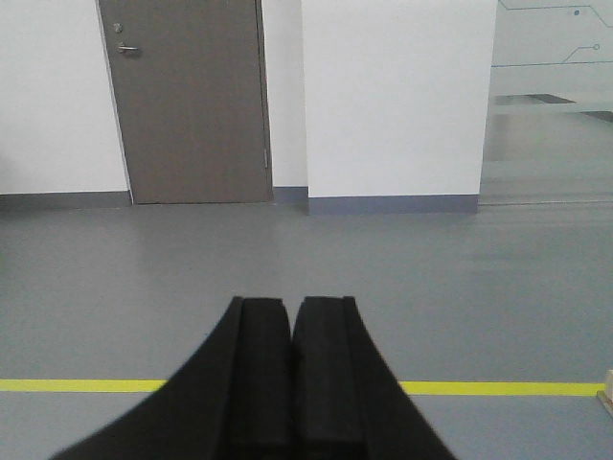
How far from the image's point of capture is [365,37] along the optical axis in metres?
2.42

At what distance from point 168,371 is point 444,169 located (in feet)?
5.95

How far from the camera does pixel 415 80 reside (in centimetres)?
247.2

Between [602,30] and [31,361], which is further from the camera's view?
[602,30]

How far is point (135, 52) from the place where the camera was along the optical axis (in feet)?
8.99

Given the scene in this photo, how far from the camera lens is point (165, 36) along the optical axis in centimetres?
270.8

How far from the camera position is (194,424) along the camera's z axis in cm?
8.3

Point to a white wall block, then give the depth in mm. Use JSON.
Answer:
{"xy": [397, 96], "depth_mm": 2505}

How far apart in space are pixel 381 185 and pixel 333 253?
62.1 centimetres

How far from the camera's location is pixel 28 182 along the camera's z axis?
9.964ft

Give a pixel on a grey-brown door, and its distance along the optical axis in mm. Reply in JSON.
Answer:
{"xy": [187, 101], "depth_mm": 2821}

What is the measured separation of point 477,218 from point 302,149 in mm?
1072

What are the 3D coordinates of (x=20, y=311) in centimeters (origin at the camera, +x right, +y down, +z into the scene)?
(-108.1, 40.7, 188.6)

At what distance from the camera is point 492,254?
7.100 ft

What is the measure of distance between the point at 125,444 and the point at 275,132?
2.80 m

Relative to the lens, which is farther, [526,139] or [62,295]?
[526,139]

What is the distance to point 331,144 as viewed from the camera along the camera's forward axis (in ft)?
8.55

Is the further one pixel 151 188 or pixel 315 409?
pixel 151 188

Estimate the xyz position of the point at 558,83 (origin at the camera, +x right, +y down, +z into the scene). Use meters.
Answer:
(1.408, -0.666, 2.544)
